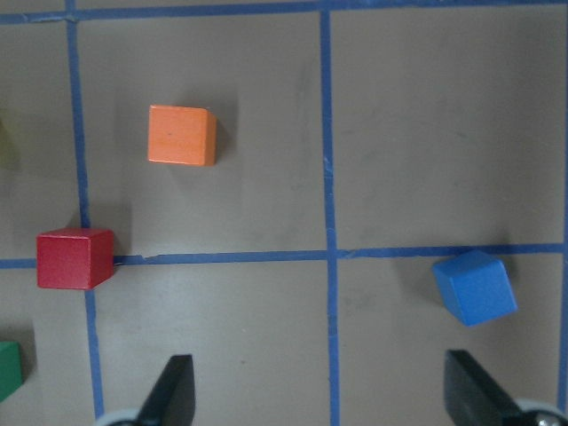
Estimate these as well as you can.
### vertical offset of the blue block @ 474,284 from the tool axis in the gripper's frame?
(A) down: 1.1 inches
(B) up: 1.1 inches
A

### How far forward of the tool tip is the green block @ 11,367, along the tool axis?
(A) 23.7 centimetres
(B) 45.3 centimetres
A

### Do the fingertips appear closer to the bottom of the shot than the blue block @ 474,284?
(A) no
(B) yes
B

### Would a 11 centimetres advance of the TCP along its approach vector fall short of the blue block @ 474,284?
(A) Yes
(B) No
A

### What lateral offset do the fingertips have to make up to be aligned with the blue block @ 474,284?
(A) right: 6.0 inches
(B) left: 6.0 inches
A

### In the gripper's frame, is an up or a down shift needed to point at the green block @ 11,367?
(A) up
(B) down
B

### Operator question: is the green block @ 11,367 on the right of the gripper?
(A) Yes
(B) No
B

